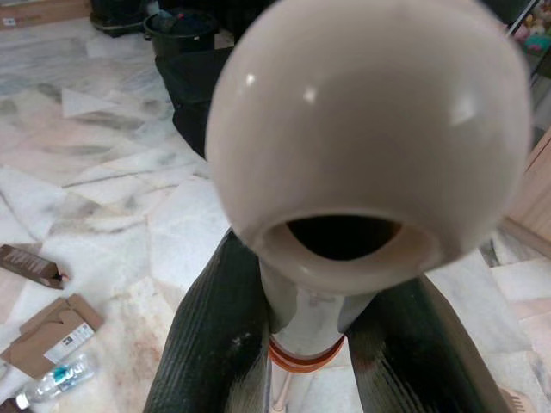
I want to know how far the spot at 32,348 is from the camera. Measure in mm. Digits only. 679
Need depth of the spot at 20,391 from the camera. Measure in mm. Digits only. 691
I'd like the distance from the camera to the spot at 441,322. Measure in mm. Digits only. 60
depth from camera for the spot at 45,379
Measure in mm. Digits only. 698
